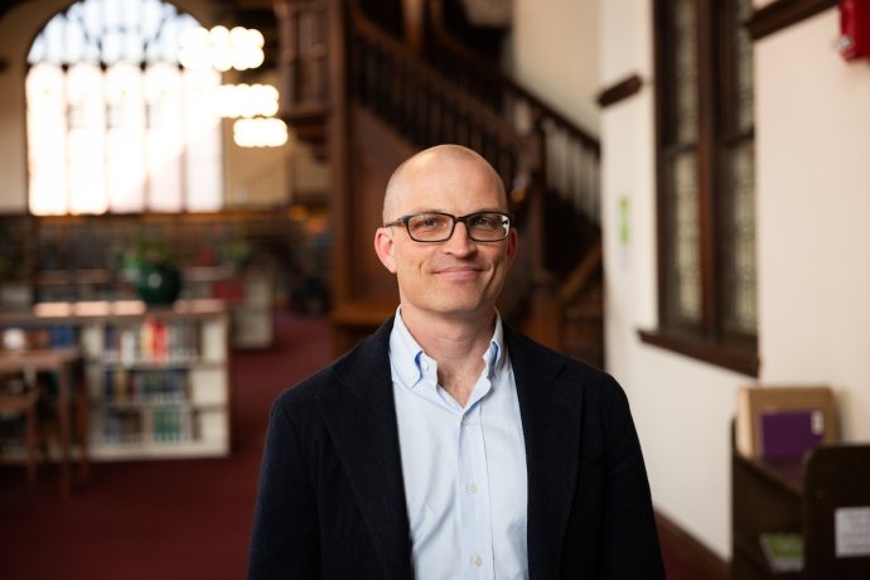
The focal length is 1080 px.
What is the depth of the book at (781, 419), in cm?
349.2
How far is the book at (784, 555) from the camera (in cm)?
345.3
